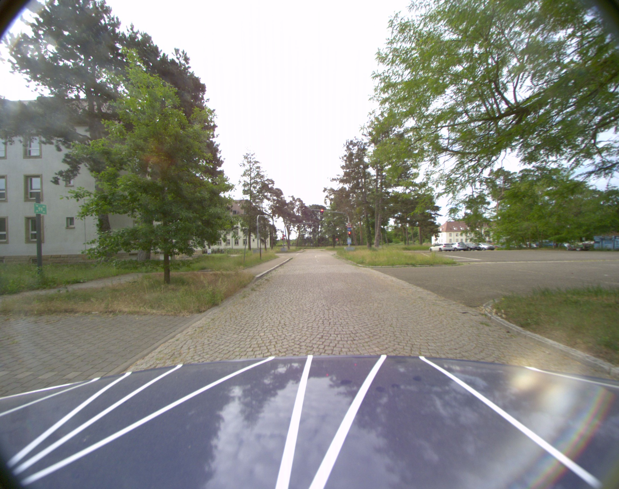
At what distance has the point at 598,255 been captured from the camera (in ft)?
69.4

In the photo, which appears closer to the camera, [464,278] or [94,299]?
[94,299]

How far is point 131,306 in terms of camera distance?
581 cm

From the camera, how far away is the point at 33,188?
61.0ft

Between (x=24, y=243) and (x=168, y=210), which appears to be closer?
(x=168, y=210)

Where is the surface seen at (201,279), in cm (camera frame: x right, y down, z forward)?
(-488, 146, 976)

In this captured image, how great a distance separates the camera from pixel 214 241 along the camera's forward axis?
8065 mm

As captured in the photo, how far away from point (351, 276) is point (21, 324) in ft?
35.5

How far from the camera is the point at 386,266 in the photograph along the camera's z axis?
15.1 m

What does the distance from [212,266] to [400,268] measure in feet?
39.9

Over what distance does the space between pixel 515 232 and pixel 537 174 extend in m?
37.0

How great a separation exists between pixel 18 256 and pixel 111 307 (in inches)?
887

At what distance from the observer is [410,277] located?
35.5 feet

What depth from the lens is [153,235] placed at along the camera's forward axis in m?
6.74

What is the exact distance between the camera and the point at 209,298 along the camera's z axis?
608cm

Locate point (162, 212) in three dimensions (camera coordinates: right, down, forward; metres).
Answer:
(-4.67, -1.08, 6.85)

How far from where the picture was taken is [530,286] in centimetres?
807

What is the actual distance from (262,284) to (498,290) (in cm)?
892

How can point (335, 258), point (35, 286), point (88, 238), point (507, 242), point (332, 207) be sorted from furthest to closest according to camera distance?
point (332, 207), point (507, 242), point (335, 258), point (88, 238), point (35, 286)

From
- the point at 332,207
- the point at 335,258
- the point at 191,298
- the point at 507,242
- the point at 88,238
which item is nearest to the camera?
the point at 191,298

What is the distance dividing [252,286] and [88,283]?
24.6 feet

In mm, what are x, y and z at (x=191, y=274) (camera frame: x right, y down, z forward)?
(-6677, 1541, 12189)

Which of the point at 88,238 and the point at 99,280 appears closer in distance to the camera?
the point at 99,280
